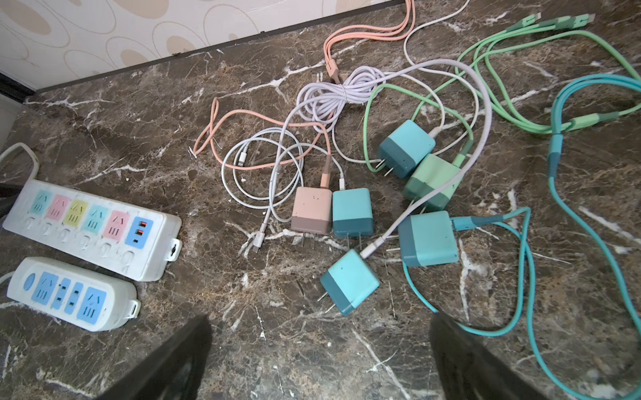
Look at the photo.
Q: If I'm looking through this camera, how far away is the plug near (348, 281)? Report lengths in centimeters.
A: 21.1cm.
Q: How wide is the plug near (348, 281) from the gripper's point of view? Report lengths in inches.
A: 1.8in.
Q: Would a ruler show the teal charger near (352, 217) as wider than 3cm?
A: Yes.
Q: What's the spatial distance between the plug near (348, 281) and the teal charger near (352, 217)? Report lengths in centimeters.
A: 5.8cm.
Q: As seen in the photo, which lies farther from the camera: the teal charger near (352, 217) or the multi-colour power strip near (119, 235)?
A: The multi-colour power strip.
